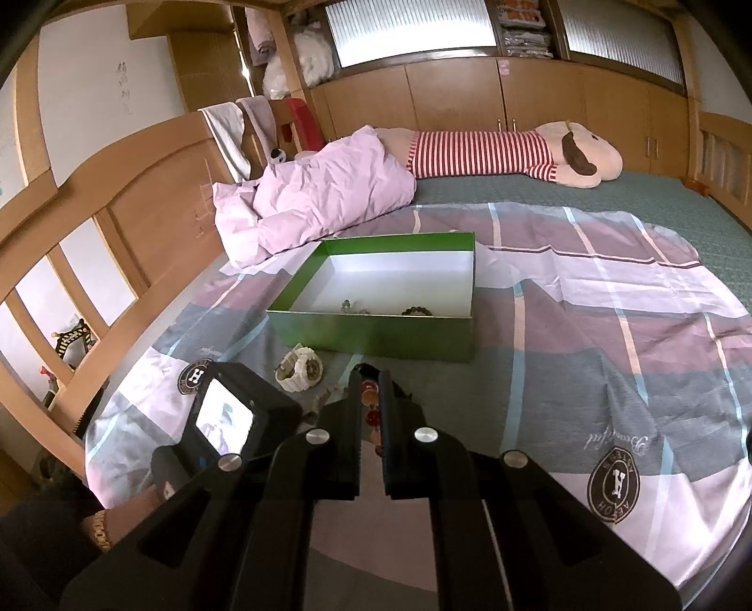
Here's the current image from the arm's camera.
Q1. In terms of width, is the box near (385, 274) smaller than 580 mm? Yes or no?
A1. yes

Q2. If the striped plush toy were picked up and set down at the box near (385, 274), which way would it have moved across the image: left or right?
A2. left

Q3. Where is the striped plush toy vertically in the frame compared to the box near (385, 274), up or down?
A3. up

